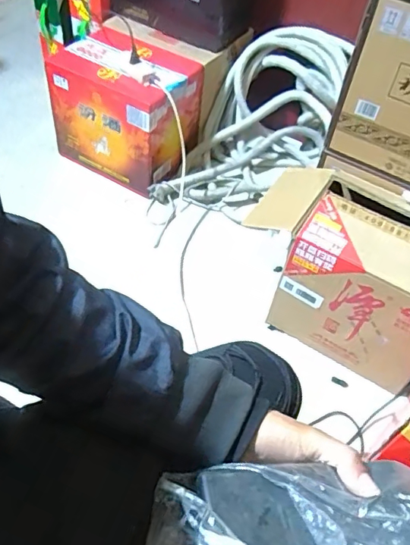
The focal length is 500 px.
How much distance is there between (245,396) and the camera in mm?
431

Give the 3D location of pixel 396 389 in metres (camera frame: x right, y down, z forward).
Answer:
(0.390, 0.239, 1.019)

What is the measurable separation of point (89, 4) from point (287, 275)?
3.088 feet

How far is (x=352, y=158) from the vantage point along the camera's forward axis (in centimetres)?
101.9

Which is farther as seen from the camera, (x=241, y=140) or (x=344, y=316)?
(x=241, y=140)

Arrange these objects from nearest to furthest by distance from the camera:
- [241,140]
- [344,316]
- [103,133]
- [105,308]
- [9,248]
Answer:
[9,248], [105,308], [344,316], [103,133], [241,140]

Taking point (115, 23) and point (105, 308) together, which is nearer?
point (105, 308)

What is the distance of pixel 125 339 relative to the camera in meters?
0.403

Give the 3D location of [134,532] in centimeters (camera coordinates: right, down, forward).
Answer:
(-6.1, 22.7, 43.0)

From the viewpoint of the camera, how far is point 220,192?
135.2cm

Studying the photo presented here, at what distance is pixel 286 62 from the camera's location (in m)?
1.290

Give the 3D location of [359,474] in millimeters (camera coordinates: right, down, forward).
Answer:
(121, 160, 392)

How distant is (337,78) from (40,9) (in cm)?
89.0

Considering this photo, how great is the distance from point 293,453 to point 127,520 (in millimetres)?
159

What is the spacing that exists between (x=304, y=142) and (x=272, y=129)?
100mm

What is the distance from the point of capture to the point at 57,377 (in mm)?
395

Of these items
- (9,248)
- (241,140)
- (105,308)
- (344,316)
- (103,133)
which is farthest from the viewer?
(241,140)

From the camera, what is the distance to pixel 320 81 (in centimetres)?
130.0

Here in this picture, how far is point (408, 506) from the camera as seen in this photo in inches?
14.21

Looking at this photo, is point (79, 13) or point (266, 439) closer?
point (266, 439)

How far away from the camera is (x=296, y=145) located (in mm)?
1470

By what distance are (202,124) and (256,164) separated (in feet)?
0.666

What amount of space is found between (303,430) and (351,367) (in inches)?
26.54
